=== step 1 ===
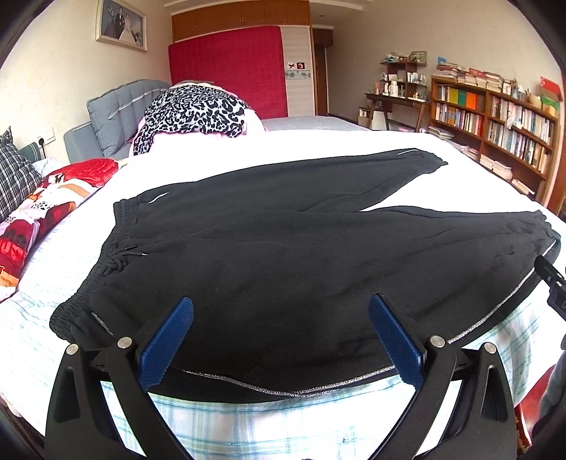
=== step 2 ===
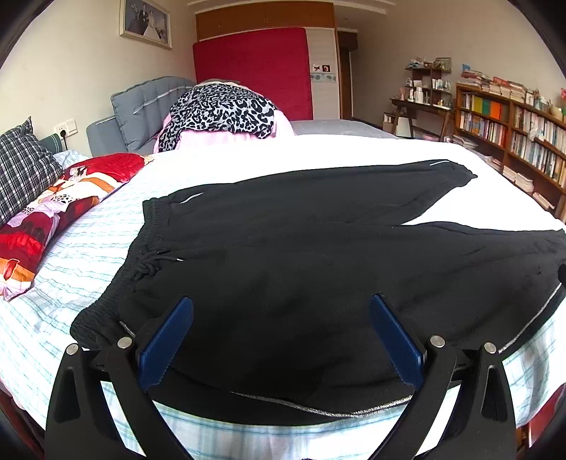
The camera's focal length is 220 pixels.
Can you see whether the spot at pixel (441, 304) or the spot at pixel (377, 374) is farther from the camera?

The spot at pixel (441, 304)

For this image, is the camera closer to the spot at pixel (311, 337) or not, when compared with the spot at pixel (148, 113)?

Yes

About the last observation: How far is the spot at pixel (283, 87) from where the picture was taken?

285.1 cm

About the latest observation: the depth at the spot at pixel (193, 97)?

115.8 cm

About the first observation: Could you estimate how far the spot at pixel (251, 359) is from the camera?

13.4 cm

